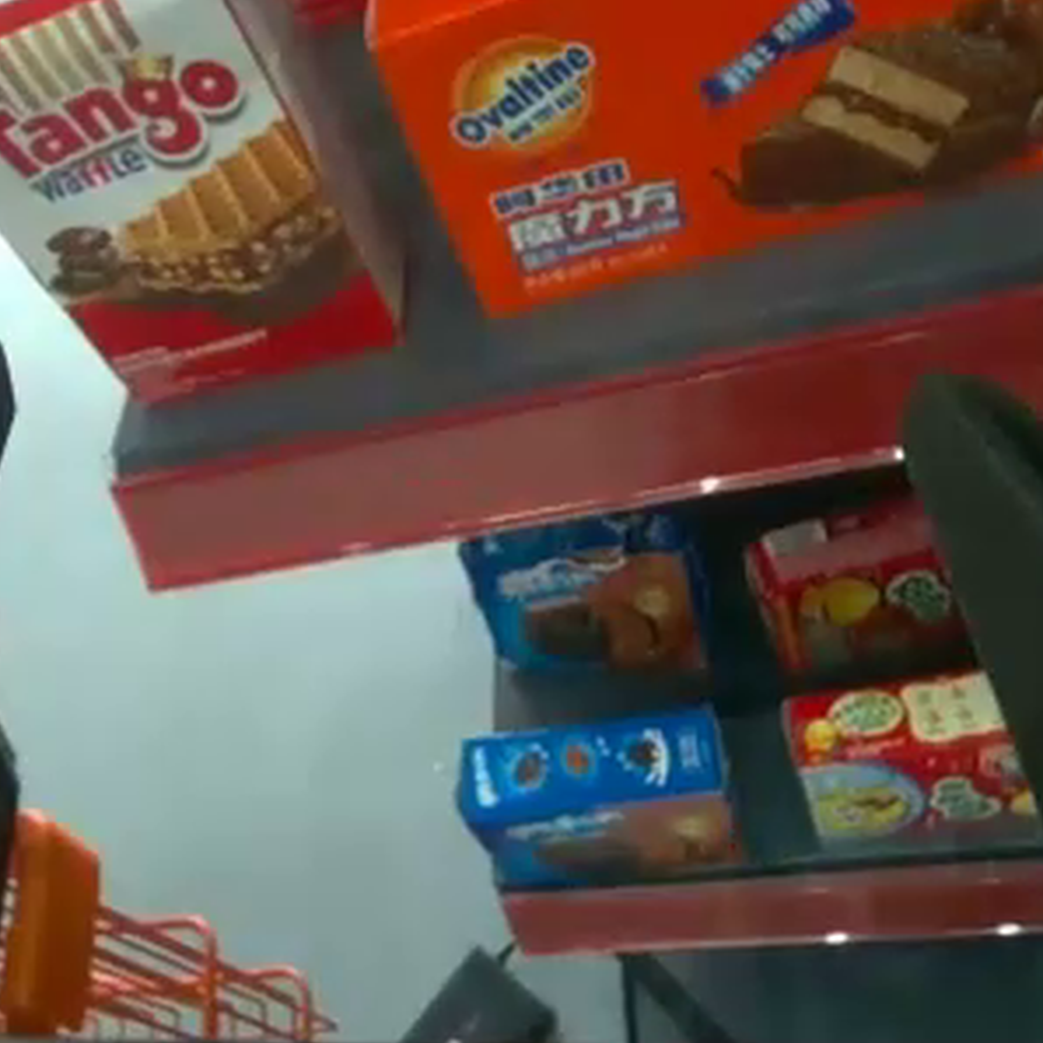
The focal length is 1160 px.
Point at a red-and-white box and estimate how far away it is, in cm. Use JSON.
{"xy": [110, 92], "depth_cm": 30.0}
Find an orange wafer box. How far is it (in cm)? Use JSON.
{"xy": [740, 54], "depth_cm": 28.3}
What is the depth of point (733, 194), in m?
0.316
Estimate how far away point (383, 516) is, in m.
0.367
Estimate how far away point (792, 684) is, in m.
0.707
